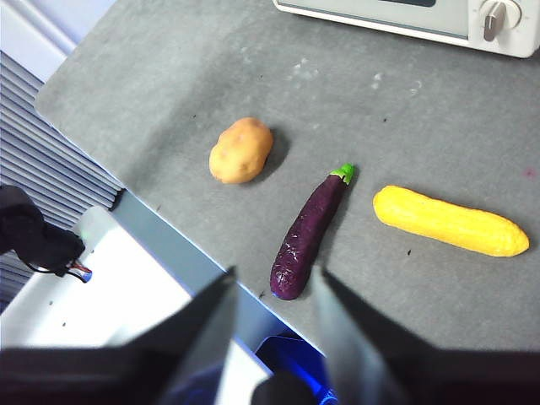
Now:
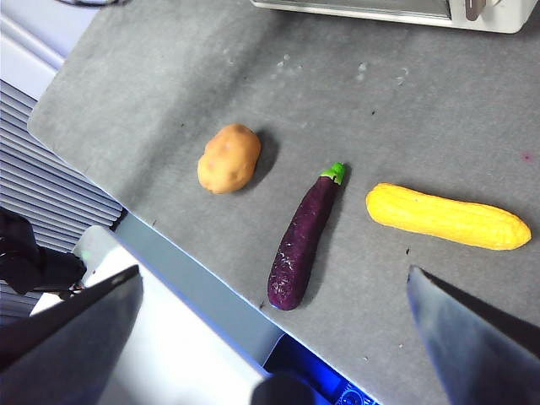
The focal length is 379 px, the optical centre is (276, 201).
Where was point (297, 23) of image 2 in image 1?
[317, 29]
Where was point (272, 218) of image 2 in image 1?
[278, 211]
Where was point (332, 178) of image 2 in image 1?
[341, 177]
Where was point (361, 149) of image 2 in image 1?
[371, 153]
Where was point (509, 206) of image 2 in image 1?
[509, 216]
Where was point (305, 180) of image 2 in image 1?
[314, 178]
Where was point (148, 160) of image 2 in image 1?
[156, 147]
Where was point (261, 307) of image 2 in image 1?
[261, 296]
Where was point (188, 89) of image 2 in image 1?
[203, 82]
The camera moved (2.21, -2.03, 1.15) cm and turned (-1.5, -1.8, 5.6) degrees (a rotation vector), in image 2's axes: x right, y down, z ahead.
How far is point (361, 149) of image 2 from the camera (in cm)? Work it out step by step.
In image 1: (371, 153)
Lens distortion: small
With the camera's turn undone = (371, 153) rotated by (1.5, 1.8, -5.6) degrees = (378, 133)
Disparity in x = 378 - 361 = 17 px
Pixels from centre = 378 - 276 = 102 px
Depth = (focal length * move right - pixels from centre * move ahead) / disparity = (379 * 2.21 - 102 * 1.15) / 17 = (837.59 - 117.3) / 17 = 720.29 / 17 = 42.4 cm
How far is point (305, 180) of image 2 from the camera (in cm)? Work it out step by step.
In image 1: (314, 178)
Lens distortion: small
With the camera's turn undone = (314, 178) rotated by (1.5, 1.8, -5.6) degrees = (323, 164)
Disparity in x = 323 - 305 = 18 px
Pixels from centre = 323 - 276 = 47 px
Depth = (focal length * move right - pixels from centre * move ahead) / disparity = (379 * 2.21 - 47 * 1.15) / 18 = (837.59 - 54.05) / 18 = 783.54 / 18 = 43.5 cm
